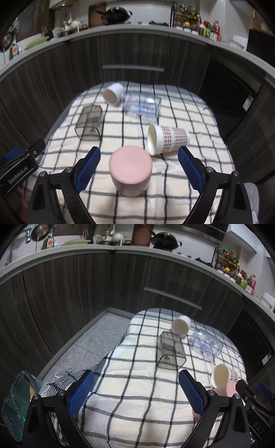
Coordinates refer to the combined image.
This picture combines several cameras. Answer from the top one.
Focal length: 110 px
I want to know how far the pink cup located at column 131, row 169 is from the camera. 4.8 inches.
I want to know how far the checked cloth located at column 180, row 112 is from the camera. 14.4 inches.
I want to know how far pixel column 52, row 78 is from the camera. 25.6 inches.
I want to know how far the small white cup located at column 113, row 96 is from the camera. 13.5 inches.
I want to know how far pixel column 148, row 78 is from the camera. 37.2 inches.
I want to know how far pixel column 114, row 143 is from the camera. 10.5 inches.
